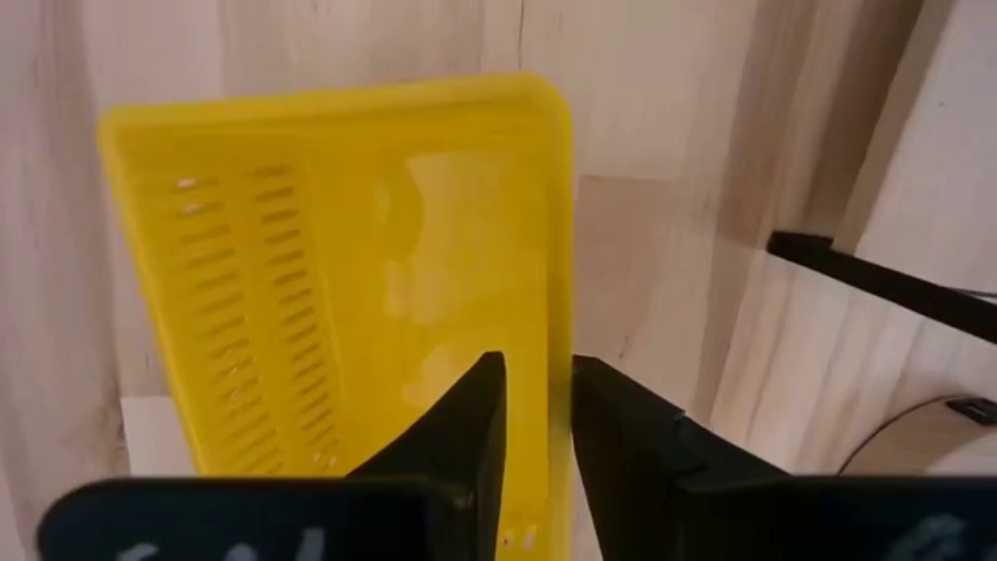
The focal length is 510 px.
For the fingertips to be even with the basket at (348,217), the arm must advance 8.4 centimeters.
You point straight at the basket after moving 6.3 centimeters to the left and 1.4 centimeters up.
